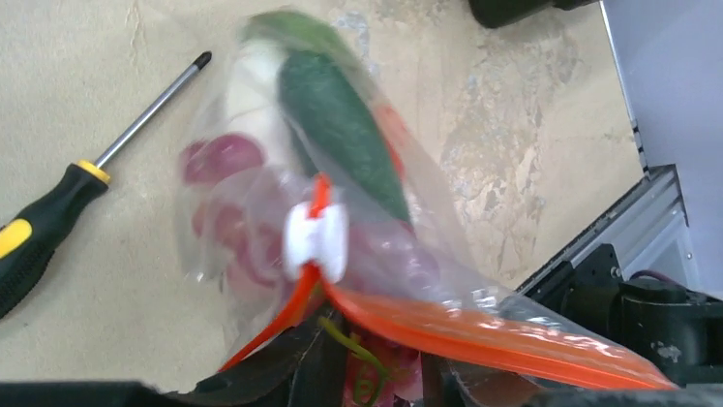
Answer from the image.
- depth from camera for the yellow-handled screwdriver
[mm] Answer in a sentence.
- The camera is 202 mm from the yellow-handled screwdriver.
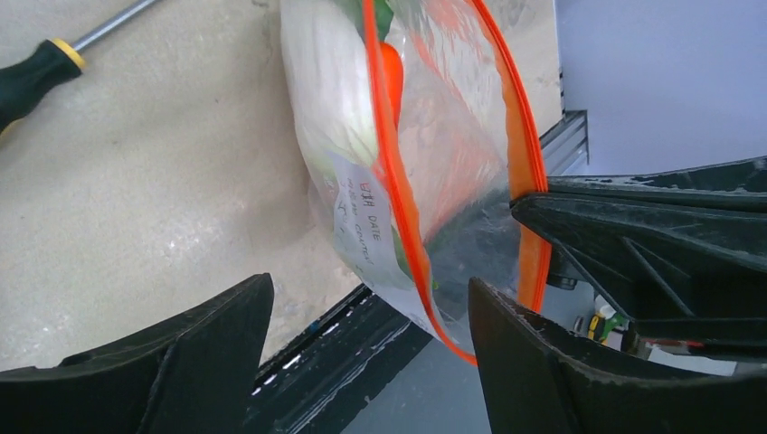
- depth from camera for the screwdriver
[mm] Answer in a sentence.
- The camera is 197 mm from the screwdriver.
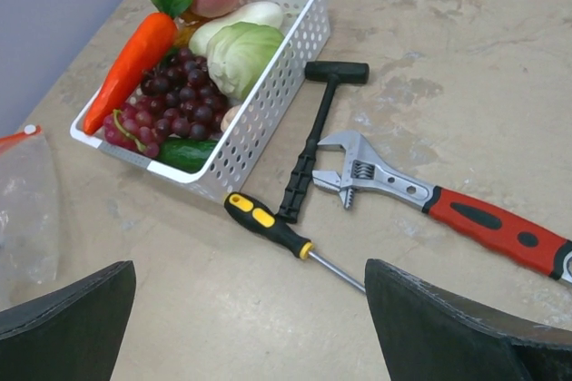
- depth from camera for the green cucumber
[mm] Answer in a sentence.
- The camera is 437 mm from the green cucumber.
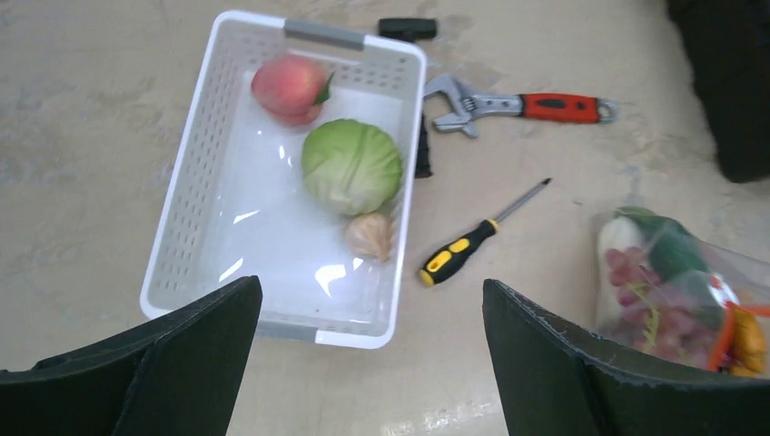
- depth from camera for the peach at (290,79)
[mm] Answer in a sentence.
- The camera is 383 mm from the peach at (290,79).
